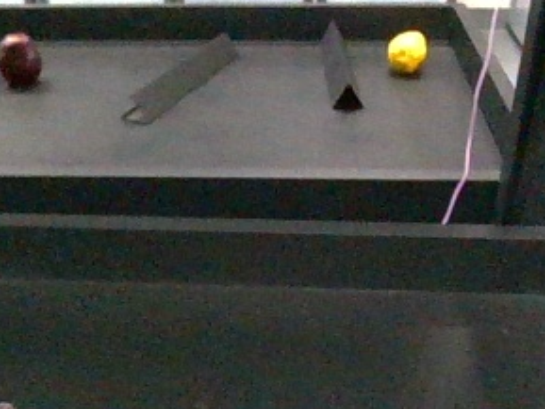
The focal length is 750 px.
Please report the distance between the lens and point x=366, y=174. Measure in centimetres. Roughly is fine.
around 87 centimetres
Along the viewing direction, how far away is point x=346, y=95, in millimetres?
around 1247 millimetres
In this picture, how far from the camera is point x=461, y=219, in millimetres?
around 875 millimetres
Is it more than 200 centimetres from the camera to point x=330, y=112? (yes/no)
no
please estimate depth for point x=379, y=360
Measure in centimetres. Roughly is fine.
around 71 centimetres
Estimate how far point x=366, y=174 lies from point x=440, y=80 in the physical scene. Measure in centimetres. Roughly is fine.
around 51 centimetres
